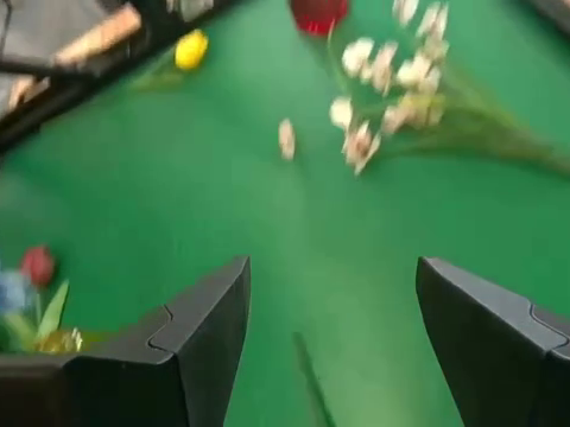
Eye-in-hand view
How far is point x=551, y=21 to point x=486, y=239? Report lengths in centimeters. ~21.3 cm
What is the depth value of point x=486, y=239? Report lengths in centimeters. ~27.8 cm
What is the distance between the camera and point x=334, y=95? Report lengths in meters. ~0.401 m
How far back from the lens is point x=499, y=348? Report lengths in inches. ~2.7 in
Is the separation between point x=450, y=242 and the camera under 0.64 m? yes
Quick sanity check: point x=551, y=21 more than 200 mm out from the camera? yes
